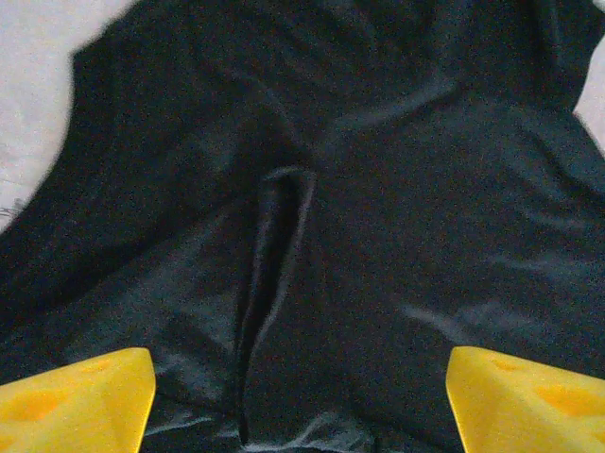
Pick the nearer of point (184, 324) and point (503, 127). point (184, 324)
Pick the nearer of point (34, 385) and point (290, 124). point (34, 385)
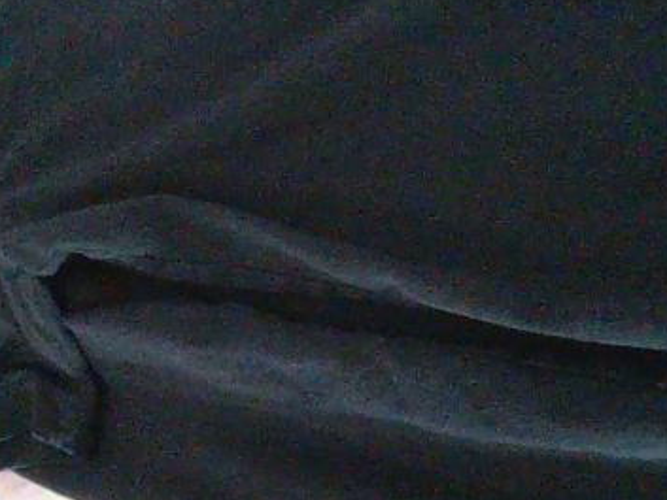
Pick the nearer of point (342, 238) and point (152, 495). point (342, 238)
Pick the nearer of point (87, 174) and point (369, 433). point (369, 433)
